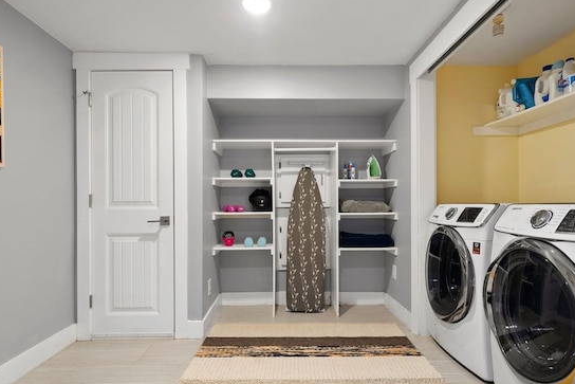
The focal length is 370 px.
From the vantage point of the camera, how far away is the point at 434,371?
215 centimetres

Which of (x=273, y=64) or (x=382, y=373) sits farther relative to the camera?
(x=273, y=64)

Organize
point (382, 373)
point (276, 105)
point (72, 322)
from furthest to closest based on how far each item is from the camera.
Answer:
1. point (276, 105)
2. point (72, 322)
3. point (382, 373)

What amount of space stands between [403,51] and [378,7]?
71 cm

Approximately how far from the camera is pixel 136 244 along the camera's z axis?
2799 mm

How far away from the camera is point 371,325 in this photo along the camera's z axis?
118 inches

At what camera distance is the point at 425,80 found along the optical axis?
285cm

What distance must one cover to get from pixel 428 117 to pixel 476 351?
1.64 metres

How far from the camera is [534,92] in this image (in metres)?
2.68

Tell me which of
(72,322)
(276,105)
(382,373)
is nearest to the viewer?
(382,373)

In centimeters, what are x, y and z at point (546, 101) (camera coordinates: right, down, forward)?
(175, -61, 253)

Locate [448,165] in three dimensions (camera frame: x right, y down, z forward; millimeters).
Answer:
(1361, -221, 3132)

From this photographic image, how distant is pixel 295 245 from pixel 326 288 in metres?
0.66

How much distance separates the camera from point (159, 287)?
2796mm

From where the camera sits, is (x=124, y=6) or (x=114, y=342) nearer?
(x=124, y=6)

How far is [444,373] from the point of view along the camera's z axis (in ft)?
7.05

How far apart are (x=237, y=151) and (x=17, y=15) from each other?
1.94 m

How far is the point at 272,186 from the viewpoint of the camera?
3.30 metres

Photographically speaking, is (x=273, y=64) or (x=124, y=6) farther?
(x=273, y=64)

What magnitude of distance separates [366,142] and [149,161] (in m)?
1.85

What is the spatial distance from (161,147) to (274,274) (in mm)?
1430

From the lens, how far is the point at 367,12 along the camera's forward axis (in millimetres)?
2261

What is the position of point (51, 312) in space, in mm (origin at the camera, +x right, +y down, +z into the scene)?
(-1611, 822, 2442)
